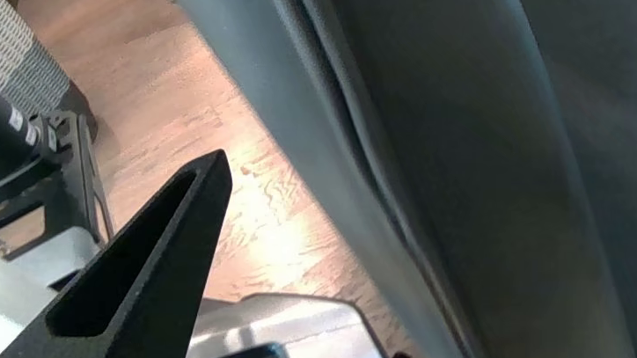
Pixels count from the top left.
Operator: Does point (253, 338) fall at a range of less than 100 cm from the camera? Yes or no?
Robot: yes
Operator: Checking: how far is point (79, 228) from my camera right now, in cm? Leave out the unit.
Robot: 60.1
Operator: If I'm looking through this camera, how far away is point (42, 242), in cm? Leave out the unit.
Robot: 59.5
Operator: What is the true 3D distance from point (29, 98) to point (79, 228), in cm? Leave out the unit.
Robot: 148.5
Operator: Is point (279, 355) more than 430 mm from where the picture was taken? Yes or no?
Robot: yes
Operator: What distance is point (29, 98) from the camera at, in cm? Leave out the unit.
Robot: 190.1
